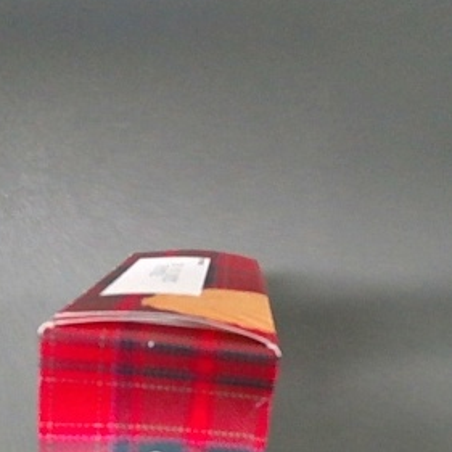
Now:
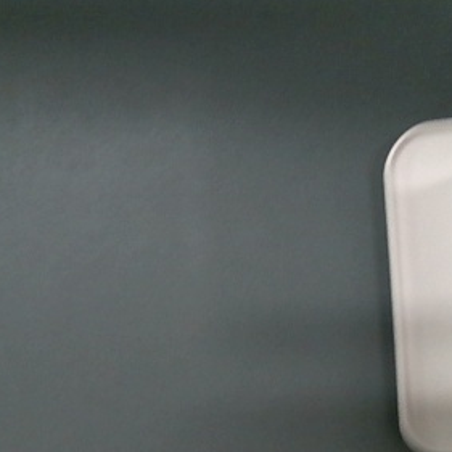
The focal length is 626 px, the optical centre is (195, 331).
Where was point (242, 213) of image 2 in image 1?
[407, 336]
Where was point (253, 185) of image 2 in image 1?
[424, 291]
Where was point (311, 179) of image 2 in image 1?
out of view
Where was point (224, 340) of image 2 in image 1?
out of view
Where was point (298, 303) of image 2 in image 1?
out of view
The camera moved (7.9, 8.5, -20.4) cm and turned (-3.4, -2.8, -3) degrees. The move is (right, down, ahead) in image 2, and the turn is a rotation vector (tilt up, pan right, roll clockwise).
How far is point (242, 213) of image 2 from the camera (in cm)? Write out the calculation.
In image 1: (407, 336)
Lens distortion: small
Corrected for the turn = (407, 336) rotated by (3.4, 2.8, 3) degrees = (442, 311)
Shift in x = 442 - 242 = 200 px
Pixels from centre = 442 - 195 = 247 px
Depth = (focal length · move right - pixels from centre · move ahead) / shift = (626 · 7.9 - 247 · (-20.4)) / 200 = (4945.4 - (-5038.8)) / 200 = 9984.2 / 200 = 49.9 cm
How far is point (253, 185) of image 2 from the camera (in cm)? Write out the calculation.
In image 1: (424, 291)
Lens distortion: small
Corrected for the turn = (424, 291) rotated by (3.4, 2.8, 3) degrees = (463, 266)
Shift in x = 463 - 253 = 210 px
Pixels from centre = 463 - 195 = 268 px
Depth = (focal length · move right - pixels from centre · move ahead) / shift = (626 · 7.9 - 268 · (-20.4)) / 210 = (4945.4 - (-5467.2)) / 210 = 10412.6 / 210 = 49.6 cm
